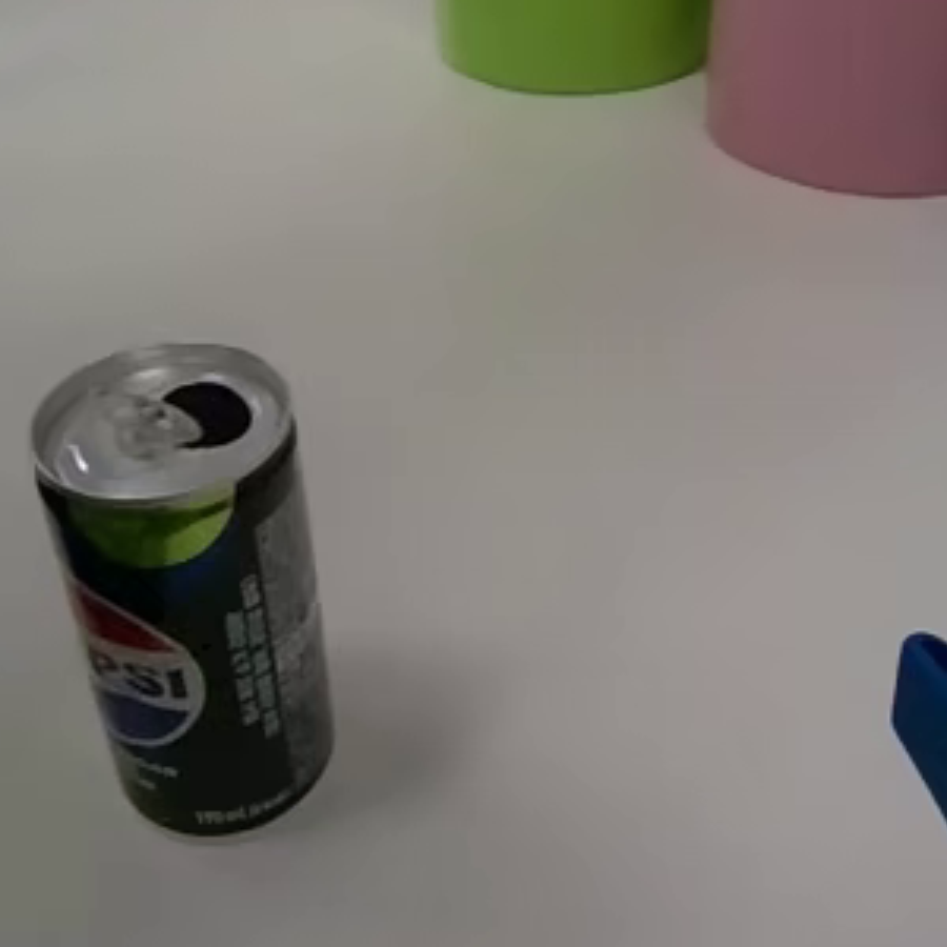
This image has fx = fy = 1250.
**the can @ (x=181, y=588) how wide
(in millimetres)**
49 millimetres

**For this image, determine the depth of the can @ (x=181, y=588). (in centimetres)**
23.9 centimetres

